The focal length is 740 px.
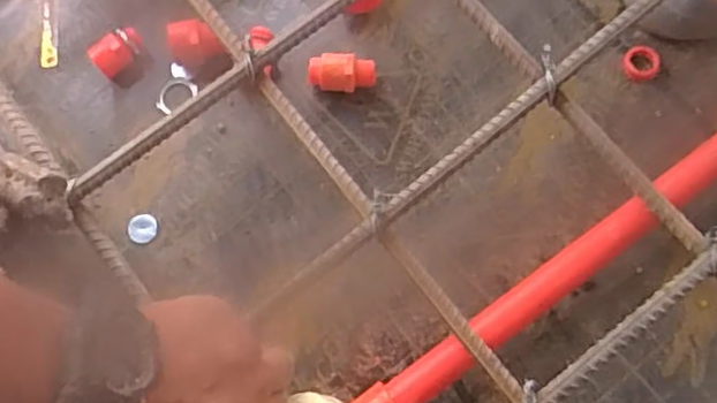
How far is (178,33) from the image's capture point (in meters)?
0.57

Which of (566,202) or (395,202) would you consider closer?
(395,202)

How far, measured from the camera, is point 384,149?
55.9cm

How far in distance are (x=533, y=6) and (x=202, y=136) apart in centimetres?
28.1

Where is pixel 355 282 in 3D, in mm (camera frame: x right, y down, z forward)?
(-2, 59, 530)

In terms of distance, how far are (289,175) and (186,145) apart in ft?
0.28

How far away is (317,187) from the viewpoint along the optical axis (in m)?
0.56

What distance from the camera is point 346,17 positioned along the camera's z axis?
0.59 m

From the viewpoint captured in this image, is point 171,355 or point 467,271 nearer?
point 171,355

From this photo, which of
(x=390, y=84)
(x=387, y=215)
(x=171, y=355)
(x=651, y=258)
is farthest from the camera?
(x=390, y=84)

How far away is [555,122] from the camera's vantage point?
1.812 feet

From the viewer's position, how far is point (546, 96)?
49.4 cm

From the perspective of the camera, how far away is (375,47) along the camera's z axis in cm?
58.5

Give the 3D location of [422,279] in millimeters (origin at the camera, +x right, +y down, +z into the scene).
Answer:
(41, 50, 474)

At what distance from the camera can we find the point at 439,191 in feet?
1.80

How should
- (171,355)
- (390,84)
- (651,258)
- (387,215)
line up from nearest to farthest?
(171,355)
(387,215)
(651,258)
(390,84)

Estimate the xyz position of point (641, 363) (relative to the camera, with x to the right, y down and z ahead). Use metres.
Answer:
(0.192, 0.110, 0.500)

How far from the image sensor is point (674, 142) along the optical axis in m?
0.55

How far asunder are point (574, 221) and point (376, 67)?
0.19 metres

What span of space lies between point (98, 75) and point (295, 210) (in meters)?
0.20

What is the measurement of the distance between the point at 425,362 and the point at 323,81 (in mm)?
222

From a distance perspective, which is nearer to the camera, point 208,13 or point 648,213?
point 648,213

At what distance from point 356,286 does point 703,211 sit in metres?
0.26
